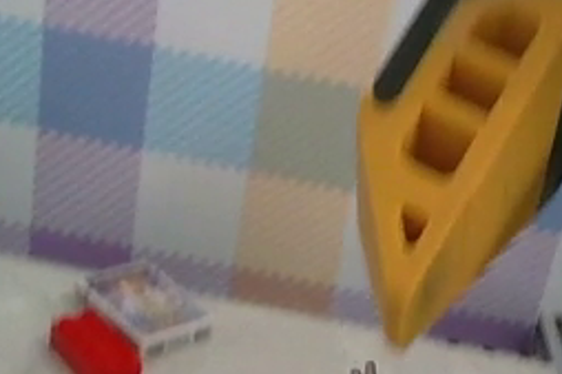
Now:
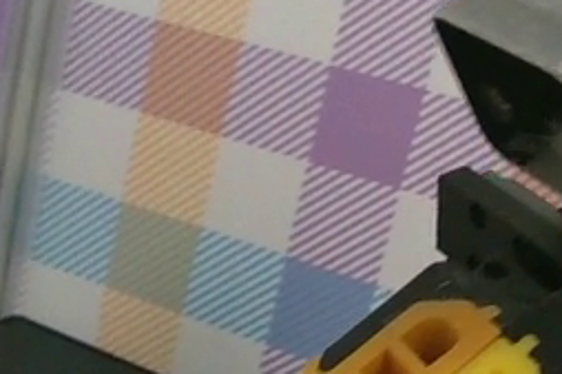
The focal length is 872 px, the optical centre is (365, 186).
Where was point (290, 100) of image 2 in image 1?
out of view
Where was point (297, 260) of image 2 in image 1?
[58, 26]
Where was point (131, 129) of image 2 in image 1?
out of view
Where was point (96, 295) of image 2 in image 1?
out of view
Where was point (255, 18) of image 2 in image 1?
out of view
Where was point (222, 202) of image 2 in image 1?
out of view
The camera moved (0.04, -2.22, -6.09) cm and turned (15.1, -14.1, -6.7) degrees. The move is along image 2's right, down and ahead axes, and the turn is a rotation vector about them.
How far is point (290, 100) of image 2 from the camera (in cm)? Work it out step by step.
Same point in image 1: out of view, so can't triangulate
Depth ≈ 77.6 cm
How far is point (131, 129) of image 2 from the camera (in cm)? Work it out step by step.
Same point in image 1: out of view, so can't triangulate
Depth ≈ 82.8 cm
